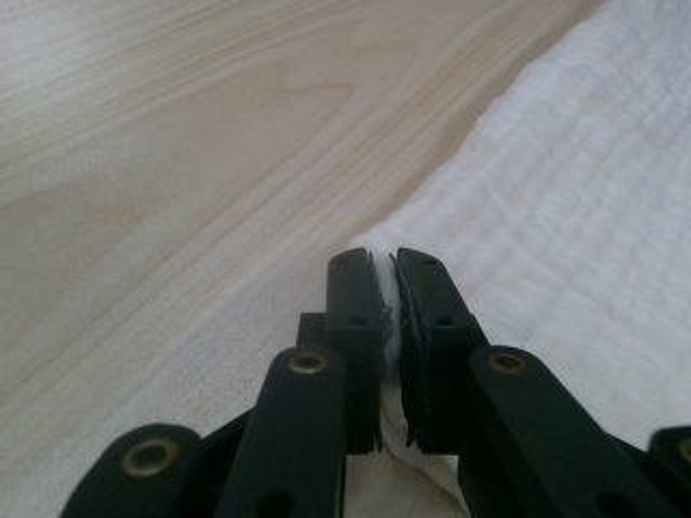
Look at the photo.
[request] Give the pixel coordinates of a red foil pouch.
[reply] I don't see a red foil pouch.
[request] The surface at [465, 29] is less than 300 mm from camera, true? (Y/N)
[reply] Y
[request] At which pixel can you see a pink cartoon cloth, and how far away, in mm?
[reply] This image doesn't seem to have a pink cartoon cloth in it.
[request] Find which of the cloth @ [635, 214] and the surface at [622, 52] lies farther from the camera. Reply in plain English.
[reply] It would be the surface at [622, 52].
